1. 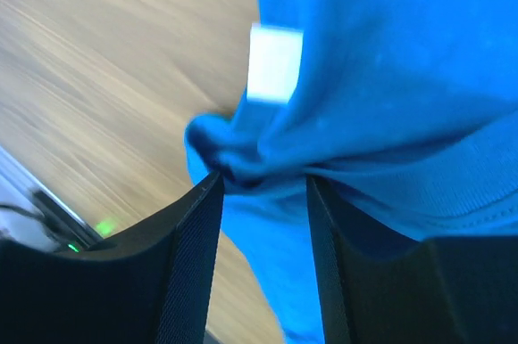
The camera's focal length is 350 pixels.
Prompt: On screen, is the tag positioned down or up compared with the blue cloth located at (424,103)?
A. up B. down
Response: A.

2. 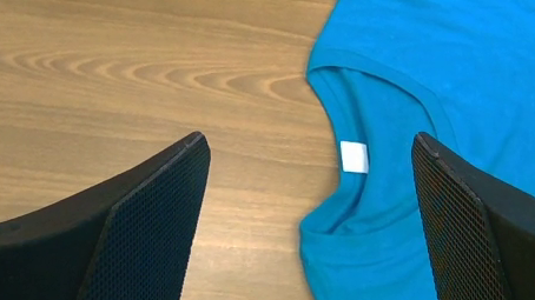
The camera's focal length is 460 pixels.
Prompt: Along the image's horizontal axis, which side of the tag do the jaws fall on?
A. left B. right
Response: A.

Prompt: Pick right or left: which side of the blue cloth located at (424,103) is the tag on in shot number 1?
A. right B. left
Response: B.

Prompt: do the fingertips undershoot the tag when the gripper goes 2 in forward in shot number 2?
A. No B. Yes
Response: B.

